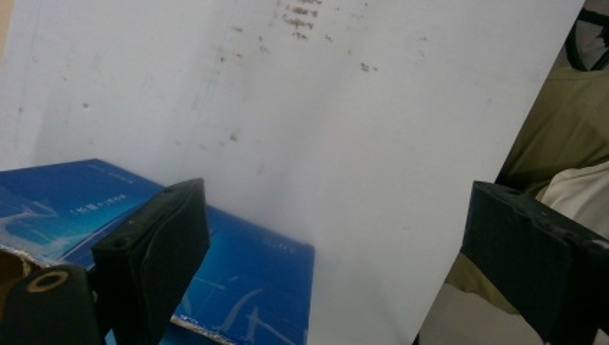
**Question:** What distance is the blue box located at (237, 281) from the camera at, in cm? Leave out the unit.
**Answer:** 21.5

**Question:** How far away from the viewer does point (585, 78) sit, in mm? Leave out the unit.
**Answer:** 400

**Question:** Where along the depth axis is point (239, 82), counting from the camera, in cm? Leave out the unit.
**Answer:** 30.5

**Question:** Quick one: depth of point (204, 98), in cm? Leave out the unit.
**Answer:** 30.8

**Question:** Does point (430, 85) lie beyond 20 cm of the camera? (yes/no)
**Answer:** yes

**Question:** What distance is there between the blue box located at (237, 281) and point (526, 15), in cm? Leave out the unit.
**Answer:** 34.1

